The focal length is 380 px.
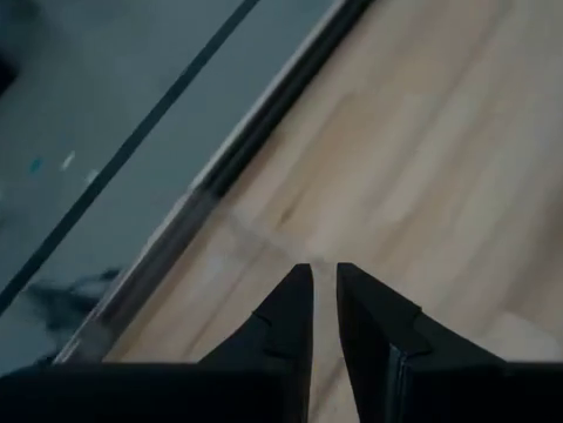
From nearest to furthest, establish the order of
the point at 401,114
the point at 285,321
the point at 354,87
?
the point at 285,321 < the point at 401,114 < the point at 354,87

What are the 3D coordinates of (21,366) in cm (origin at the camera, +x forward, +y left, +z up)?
(133.3, 92.1, -54.7)

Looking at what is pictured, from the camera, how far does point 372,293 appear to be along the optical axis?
3.26 inches

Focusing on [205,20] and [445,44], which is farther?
[205,20]

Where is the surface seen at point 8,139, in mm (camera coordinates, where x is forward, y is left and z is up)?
(1819, 1310, 346)

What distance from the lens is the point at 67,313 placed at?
33.5cm

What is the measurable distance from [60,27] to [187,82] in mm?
976

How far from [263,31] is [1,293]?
151.3 cm

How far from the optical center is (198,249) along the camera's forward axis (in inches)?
14.20

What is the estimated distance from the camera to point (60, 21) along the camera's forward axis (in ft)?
6.780

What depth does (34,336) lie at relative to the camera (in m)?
1.363

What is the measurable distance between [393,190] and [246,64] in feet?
4.662

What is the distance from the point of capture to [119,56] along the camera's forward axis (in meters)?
1.833

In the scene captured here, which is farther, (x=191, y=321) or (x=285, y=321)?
(x=191, y=321)

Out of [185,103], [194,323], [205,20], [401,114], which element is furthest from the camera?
[205,20]

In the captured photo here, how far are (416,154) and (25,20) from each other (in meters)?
2.618

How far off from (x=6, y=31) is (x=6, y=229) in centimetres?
130.0

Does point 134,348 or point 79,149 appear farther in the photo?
point 79,149

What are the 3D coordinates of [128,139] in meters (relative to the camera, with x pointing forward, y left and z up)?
(1.614, 0.649, 0.305)

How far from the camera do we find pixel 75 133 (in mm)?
1716

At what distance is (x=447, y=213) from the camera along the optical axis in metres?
0.315

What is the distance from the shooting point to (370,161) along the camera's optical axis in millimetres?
350

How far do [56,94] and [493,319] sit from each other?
2.114 metres
